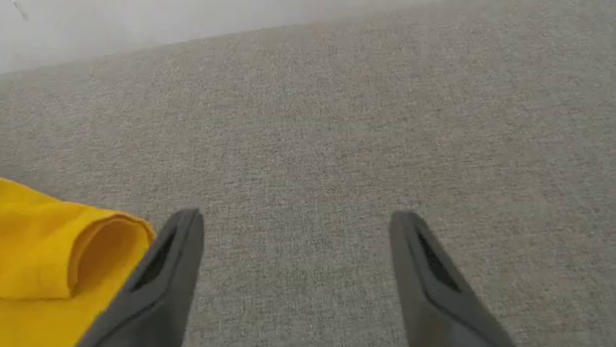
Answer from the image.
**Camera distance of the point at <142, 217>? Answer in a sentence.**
Relative to the camera, the point at <142, 217> sits at a depth of 0.229m.

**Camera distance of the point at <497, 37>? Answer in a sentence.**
Relative to the camera, the point at <497, 37> sits at a depth of 0.312m.

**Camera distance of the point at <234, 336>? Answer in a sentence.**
Relative to the camera, the point at <234, 336> sits at a depth of 0.184m.

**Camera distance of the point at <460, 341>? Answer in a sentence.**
Relative to the camera, the point at <460, 341> sits at a depth of 0.077m.

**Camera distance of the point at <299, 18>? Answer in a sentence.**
Relative to the camera, the point at <299, 18> sits at a depth of 0.486m.

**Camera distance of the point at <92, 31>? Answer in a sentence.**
Relative to the camera, the point at <92, 31> sits at a depth of 0.486m.

